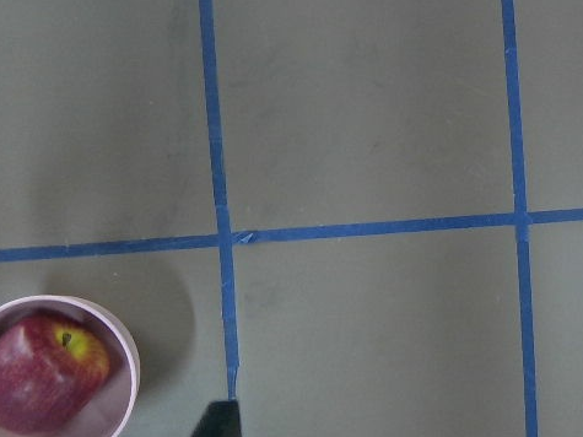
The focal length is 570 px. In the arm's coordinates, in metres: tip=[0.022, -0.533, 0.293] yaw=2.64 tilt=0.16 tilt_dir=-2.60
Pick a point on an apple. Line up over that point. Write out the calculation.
Apple: at (44, 368)
Going straight down, the gripper lands at: (357, 292)
Gap right in the image ≈ -0.209 m
Gap up in the image ≈ -0.036 m
Image right, in the arm's axes = (cos(yaw), sin(yaw)) = (cos(2.64), sin(2.64)) = (-0.877, 0.481)
Image up, in the arm's axes = (-sin(yaw), cos(yaw)) = (-0.481, -0.877)
Move = gap right · image right + gap up · image up = -0.209 · (-0.877, 0.481) + (-0.036) · (-0.481, -0.877) = (0.201, -0.069) m
New position = tip + move = (0.022, -0.533) + (0.201, -0.069) = (0.223, -0.602) m
Distance to move = √(0.201² + (-0.069)²) = 0.213 m
Lined up already (within 0.02 m)? 0.213 ≥ 0.02, so no
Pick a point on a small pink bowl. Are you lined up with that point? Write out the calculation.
Small pink bowl: at (86, 436)
Going straight down, the gripper lands at: (357, 292)
Gap right in the image ≈ -0.201 m
Gap up in the image ≈ -0.095 m
Image right, in the arm's axes = (cos(yaw), sin(yaw)) = (cos(2.64), sin(2.64)) = (-0.877, 0.481)
Image up, in the arm's axes = (-sin(yaw), cos(yaw)) = (-0.481, -0.877)
Move = gap right · image right + gap up · image up = -0.201 · (-0.877, 0.481) + (-0.095) · (-0.481, -0.877) = (0.222, -0.013) m
New position = tip + move = (0.022, -0.533) + (0.222, -0.013) = (0.244, -0.546) m
Distance to move = √(0.222² + (-0.013)²) = 0.222 m
Lined up (within 0.02 m)? 0.222 ≥ 0.02, so no
